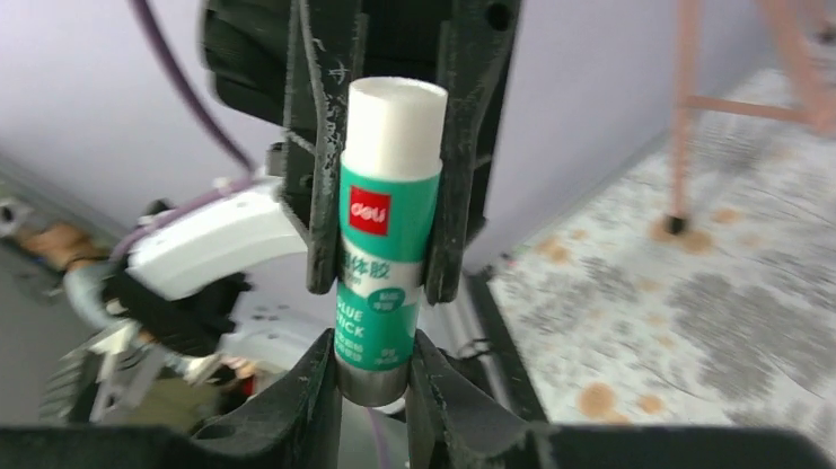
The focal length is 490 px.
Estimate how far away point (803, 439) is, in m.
0.033
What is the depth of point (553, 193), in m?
0.763
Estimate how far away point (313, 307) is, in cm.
85.7
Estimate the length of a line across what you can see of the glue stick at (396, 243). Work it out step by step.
Actual size ≈ 1.7 cm
Edge pixels: (342, 238), (426, 246)
Apparent size = √((426 - 342)² + (246 - 238)²) = 84 px
